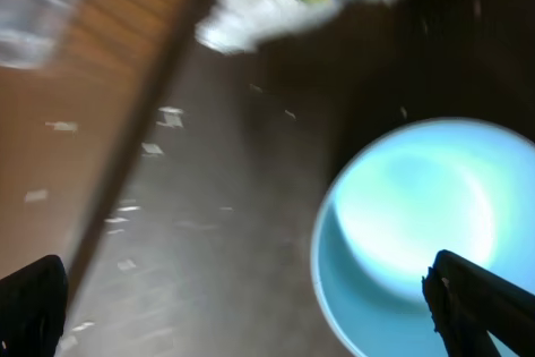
Along the approach axis only, how far from the fingertips to the blue bowl at pixel (391, 217)?
(a) 10.5 cm (b) 4.9 cm

(a)

What's the left-right separation from the fingertips to the blue bowl at pixel (391, 217)?
(a) right by 8.6 cm (b) left by 8.6 cm

(a)

